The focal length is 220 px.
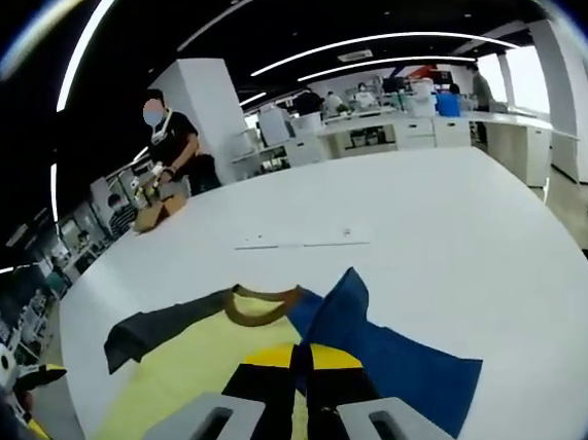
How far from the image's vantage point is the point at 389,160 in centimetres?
67.5

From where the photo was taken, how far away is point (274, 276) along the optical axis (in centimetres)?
35.9

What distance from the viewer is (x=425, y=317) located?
0.20 metres

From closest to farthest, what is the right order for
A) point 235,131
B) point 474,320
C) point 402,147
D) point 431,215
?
1. point 474,320
2. point 431,215
3. point 402,147
4. point 235,131

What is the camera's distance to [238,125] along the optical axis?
3068 millimetres

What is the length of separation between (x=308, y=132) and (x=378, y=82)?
411.8cm

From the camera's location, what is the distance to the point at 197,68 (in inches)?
94.34

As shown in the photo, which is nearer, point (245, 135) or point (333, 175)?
point (333, 175)

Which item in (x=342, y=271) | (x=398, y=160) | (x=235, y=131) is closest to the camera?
(x=342, y=271)

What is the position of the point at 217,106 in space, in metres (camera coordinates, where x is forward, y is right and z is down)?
(2.744, -1.098, -1.684)

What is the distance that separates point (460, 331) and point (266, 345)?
0.23m

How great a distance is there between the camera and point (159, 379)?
0.694 feet

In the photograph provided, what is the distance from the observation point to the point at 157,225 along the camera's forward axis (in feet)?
3.51

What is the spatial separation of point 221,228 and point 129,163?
18.953 feet

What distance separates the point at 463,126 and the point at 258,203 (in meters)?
2.09

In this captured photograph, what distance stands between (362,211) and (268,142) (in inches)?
85.91

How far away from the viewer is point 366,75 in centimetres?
476.6

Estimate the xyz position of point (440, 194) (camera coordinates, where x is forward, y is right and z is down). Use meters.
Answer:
(0.396, 0.315, -0.063)

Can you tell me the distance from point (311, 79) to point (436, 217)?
644.5 cm

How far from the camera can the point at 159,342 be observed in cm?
27.9

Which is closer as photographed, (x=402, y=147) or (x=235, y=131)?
(x=402, y=147)

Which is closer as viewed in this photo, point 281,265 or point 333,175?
point 281,265

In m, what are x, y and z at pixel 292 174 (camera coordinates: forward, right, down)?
(0.896, -0.004, -0.191)
